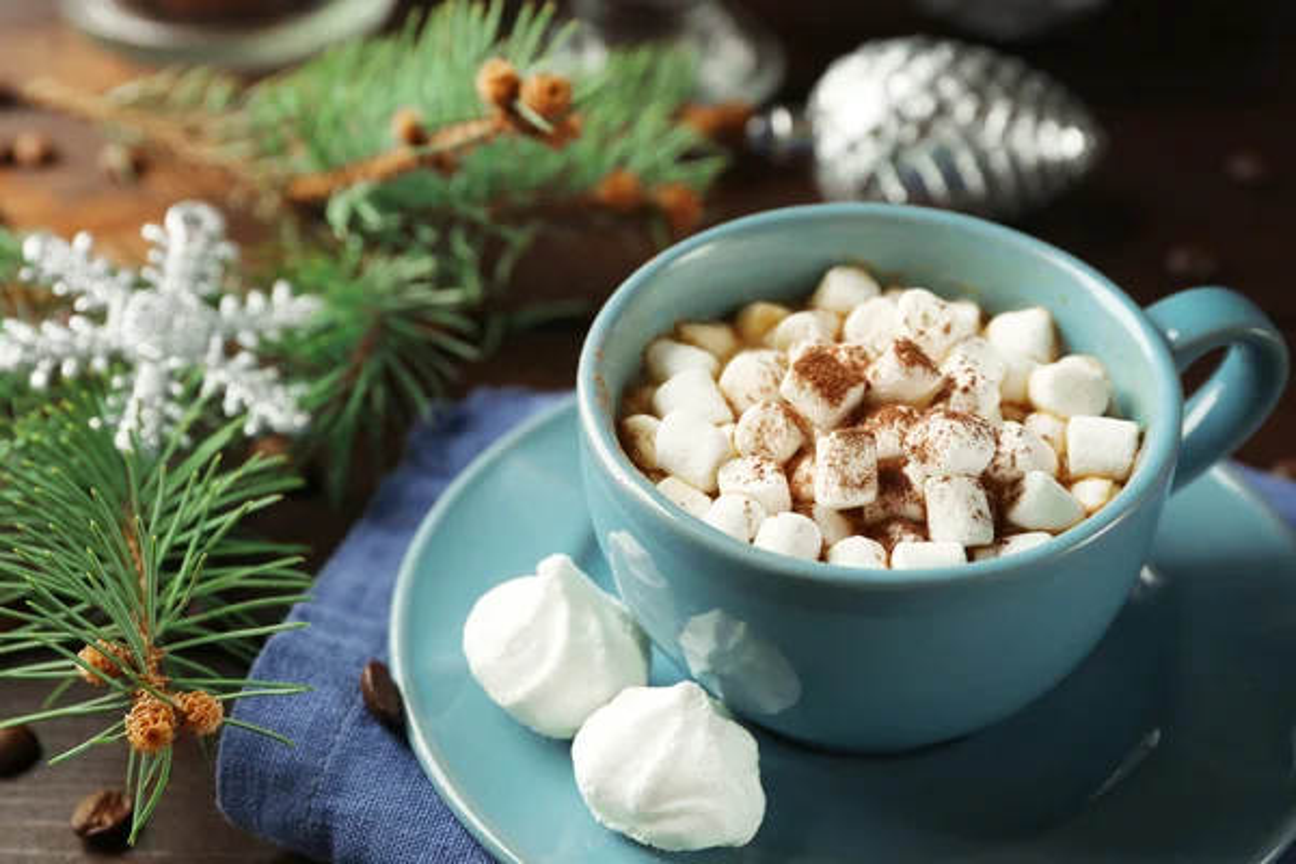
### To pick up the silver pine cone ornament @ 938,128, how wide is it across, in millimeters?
About 40 millimeters.

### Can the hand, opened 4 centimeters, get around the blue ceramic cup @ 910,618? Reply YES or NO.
NO

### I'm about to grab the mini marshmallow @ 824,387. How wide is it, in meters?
roughly 0.013 meters

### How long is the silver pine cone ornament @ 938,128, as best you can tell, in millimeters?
Roughly 84 millimeters.

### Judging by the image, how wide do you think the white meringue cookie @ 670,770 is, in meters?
Around 0.033 meters across.

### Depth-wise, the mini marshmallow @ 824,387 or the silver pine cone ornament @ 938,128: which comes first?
Closer: the mini marshmallow

